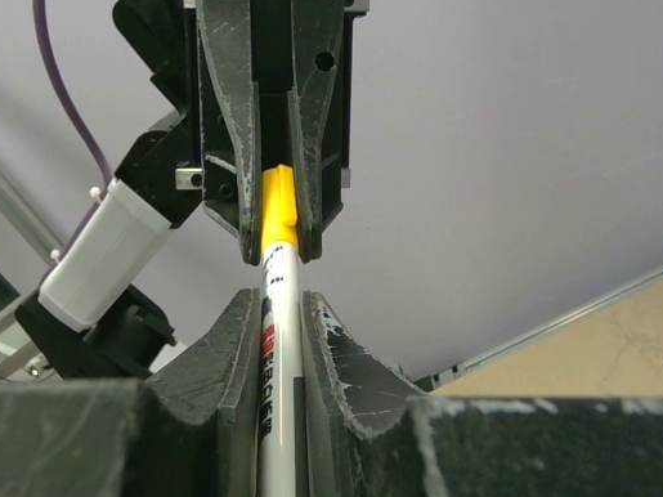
> With 100 mm more along my pointing direction, would I still be short of the yellow cap at column 278, row 180?
no
> Sideways, where's the yellow cap at column 278, row 180 compared to the fingertips?
2 mm to the left
> Guess how far the marker at column 282, row 431 is from the lens.
97 mm
